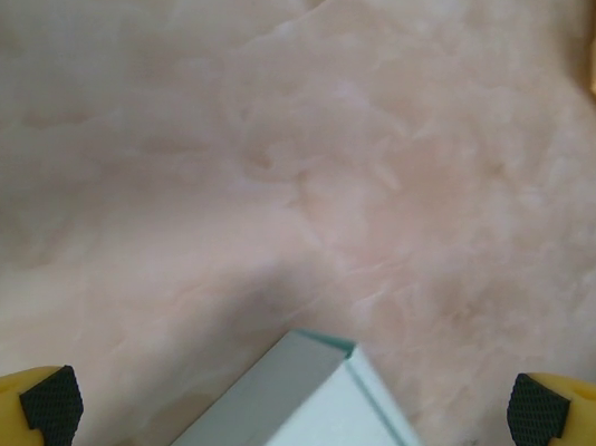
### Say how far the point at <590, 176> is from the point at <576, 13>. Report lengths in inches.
about 4.5 inches

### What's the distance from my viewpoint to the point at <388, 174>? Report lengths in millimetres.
about 212 millimetres

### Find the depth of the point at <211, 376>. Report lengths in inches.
about 6.4 inches

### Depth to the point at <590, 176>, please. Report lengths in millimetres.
about 309 millimetres

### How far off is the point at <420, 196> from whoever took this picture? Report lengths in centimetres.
about 22.3 centimetres

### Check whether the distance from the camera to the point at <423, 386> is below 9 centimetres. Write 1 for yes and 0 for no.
0

